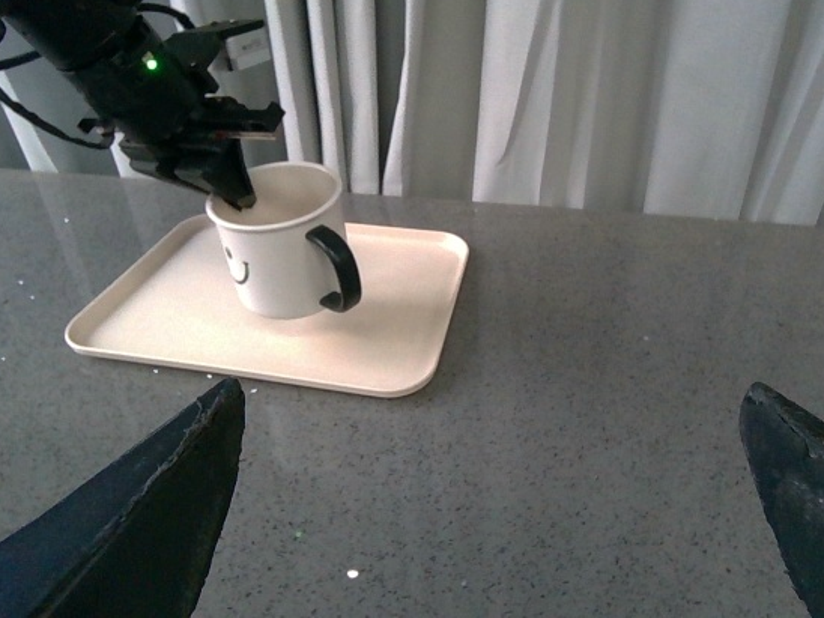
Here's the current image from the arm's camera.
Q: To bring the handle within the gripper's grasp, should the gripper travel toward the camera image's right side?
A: no
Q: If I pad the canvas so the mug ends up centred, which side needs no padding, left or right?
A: right
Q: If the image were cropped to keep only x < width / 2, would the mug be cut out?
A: no
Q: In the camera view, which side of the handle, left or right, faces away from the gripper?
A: left
